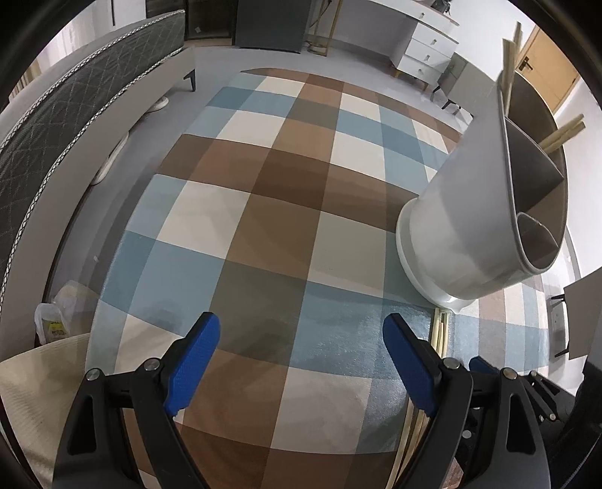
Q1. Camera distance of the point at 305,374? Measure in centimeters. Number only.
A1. 14

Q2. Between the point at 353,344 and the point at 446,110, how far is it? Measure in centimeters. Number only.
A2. 195

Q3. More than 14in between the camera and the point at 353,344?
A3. nope

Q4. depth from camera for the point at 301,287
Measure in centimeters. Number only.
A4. 17

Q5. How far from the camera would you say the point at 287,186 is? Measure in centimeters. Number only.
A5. 20

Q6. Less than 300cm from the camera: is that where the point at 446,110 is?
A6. yep

